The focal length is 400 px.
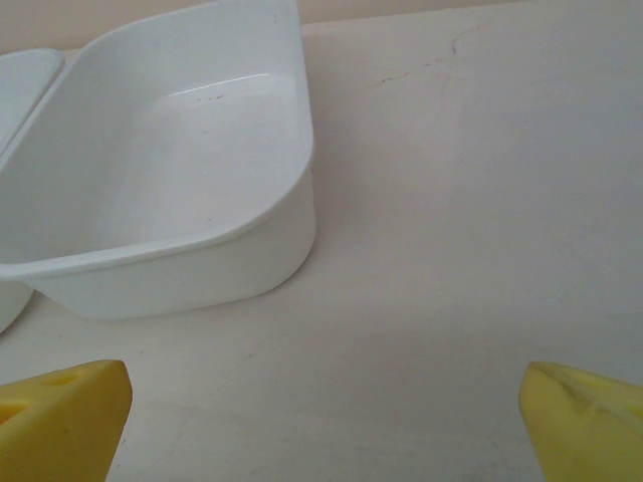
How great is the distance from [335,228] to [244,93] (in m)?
0.169

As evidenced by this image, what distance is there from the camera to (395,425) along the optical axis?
0.494 feet

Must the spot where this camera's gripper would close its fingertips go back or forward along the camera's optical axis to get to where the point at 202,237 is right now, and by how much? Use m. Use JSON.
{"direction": "forward", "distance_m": 0.048}

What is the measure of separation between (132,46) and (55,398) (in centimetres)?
30.9

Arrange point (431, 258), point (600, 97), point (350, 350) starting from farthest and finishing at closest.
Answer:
point (600, 97) > point (431, 258) > point (350, 350)

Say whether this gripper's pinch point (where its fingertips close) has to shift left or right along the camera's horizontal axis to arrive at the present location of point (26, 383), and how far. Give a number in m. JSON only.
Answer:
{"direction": "left", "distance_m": 0.060}

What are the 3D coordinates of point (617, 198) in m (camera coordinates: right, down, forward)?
(0.151, -0.022, 0.198)

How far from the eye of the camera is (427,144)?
0.250 meters

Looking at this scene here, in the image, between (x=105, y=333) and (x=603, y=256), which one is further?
(x=105, y=333)

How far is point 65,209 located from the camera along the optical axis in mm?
234

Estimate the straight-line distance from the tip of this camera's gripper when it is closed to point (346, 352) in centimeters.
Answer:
8.1

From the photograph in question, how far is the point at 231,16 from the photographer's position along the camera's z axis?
30.2 cm

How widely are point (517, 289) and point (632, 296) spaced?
4.5cm

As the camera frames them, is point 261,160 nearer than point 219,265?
No

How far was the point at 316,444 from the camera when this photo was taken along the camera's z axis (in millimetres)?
152

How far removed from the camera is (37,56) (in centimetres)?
30.1

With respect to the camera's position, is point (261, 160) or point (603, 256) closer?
point (603, 256)

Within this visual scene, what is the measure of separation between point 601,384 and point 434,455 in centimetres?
8.2

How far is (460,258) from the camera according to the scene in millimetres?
192

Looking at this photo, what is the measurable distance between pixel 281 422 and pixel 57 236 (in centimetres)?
16.7

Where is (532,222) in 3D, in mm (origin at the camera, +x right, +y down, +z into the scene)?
(108, -9, 198)

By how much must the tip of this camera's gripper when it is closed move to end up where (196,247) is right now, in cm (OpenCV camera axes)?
(-4.6, -3.1, 4.9)

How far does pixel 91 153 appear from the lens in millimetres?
268

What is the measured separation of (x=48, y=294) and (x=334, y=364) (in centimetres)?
12.6

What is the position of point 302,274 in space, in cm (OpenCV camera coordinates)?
(-0.9, 1.7, 20.3)

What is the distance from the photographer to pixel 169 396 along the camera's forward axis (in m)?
0.174

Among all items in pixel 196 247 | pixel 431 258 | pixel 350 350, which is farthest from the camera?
pixel 431 258
